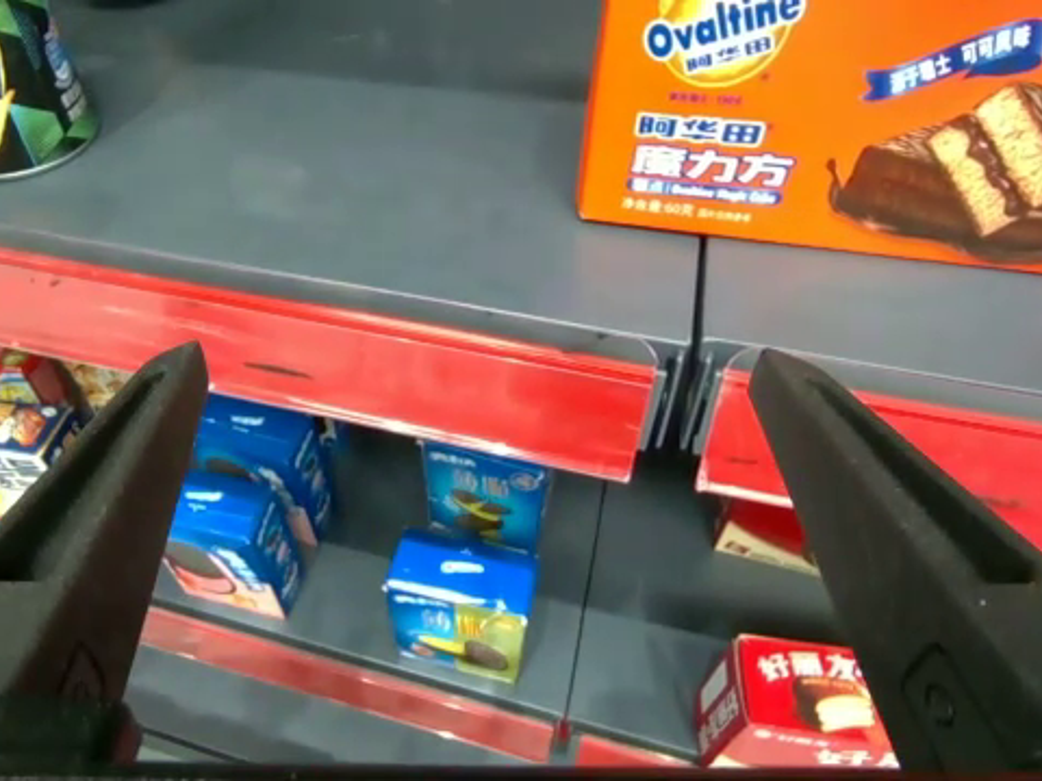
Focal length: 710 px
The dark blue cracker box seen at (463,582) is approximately 0.098 meters in width.
